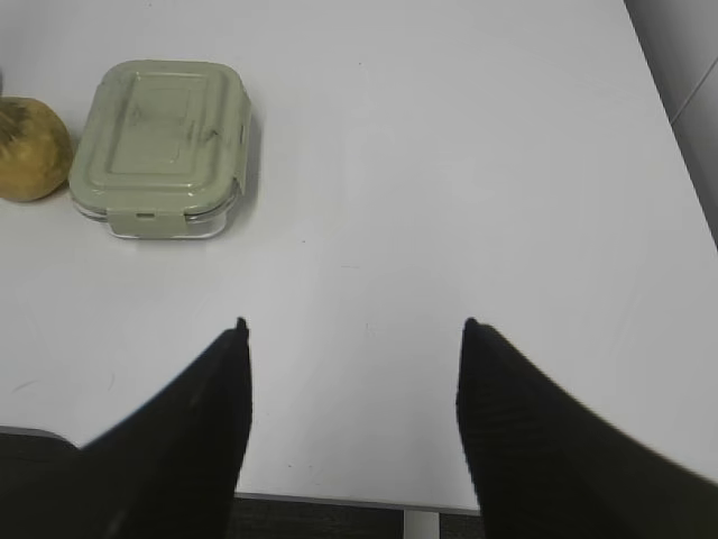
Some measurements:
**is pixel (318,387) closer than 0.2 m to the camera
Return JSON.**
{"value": false}

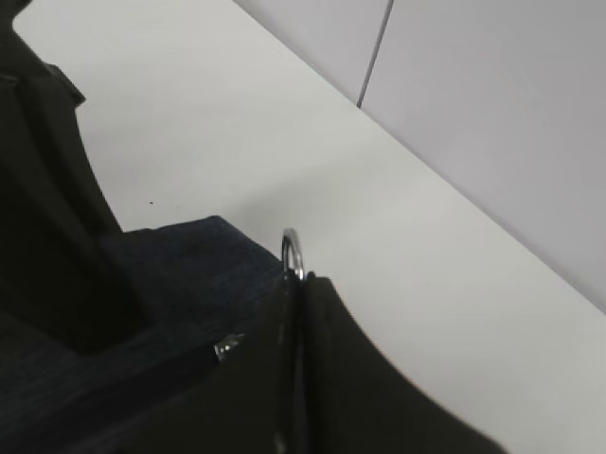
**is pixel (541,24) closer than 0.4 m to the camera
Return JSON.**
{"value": true}

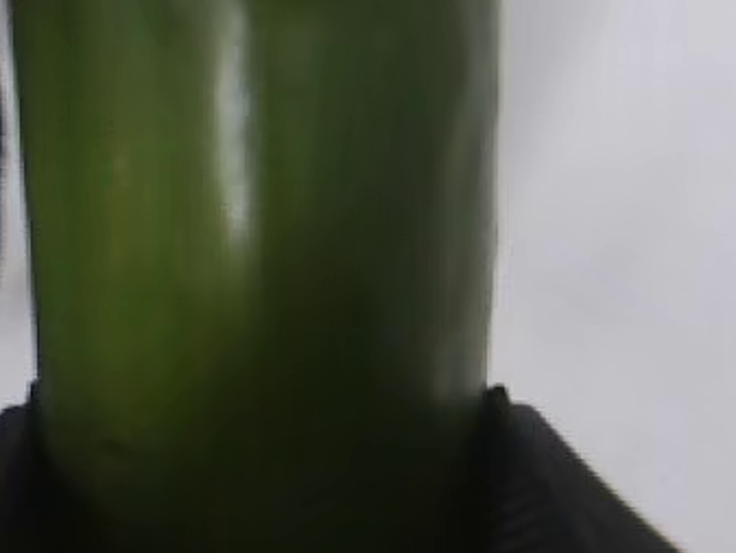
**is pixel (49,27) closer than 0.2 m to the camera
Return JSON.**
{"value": true}

